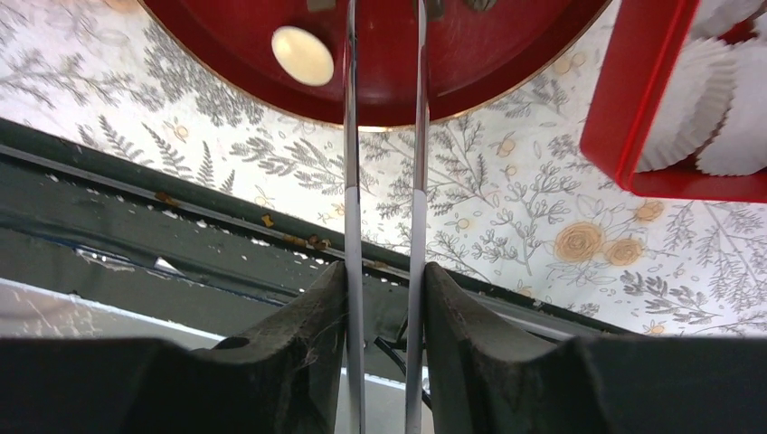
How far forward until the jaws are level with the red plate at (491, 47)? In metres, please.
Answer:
Approx. 0.158 metres.
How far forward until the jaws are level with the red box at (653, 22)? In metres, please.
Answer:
Approx. 0.128 metres.
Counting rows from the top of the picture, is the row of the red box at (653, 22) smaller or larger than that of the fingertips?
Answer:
The row number is smaller for the red box at (653, 22).
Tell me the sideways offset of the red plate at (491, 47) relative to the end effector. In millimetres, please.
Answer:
Close to 66 millimetres to the right.
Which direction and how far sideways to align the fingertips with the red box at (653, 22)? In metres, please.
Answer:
I'd say 0.140 metres to the right.
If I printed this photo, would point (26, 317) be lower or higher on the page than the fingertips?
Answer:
In the photo, point (26, 317) appears lower than the fingertips.
